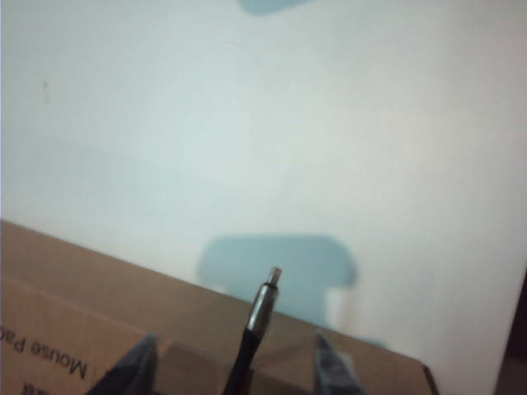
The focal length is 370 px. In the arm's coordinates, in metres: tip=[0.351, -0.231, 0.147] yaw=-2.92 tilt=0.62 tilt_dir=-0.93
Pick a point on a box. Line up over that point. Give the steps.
Box: at (79, 304)
Spot straight below the gripper: (312, 280)
Gap right in the image ~ -0.087 m
Gap up in the image ~ -0.005 m
Image right, in the arm's axes = (cos(yaw), sin(yaw)) = (cos(-2.92), sin(-2.92)) = (-0.976, -0.220)
Image up, in the arm's axes = (-sin(yaw), cos(yaw)) = (0.220, -0.976)
Move = gap right * image right + gap up * image up = -0.087 * (-0.976, -0.220) + (-0.005) * (0.220, -0.976) = (0.084, 0.024) m
Goal = tip + move = (0.351, -0.231) + (0.084, 0.024) = (0.435, -0.207) m
Distance to move = sqrt(0.084**2 + 0.024**2) = 0.087 m
Lined up already (within 0.02 m)? 0.087 >= 0.02, so no
